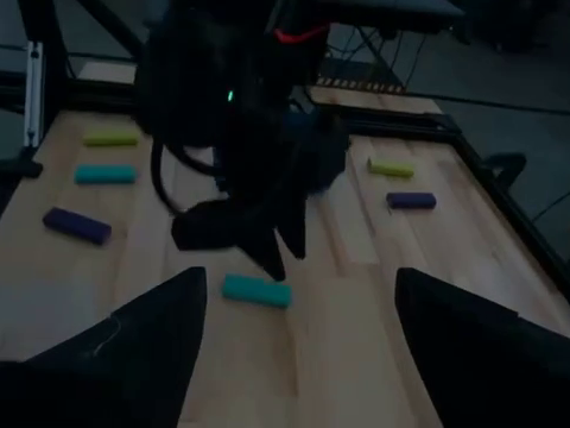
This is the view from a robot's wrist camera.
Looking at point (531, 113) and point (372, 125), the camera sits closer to point (372, 125).
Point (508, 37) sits 159.6 inches from the camera.
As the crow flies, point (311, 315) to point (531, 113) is 133.8 inches.
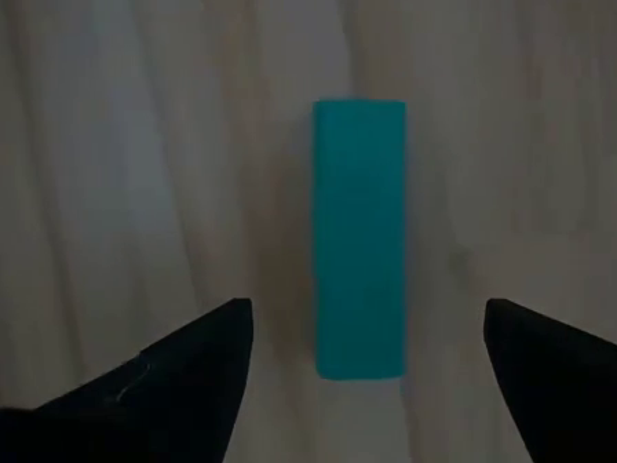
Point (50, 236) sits 5.2 inches from the camera.
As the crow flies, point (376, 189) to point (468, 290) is 1.9 inches.
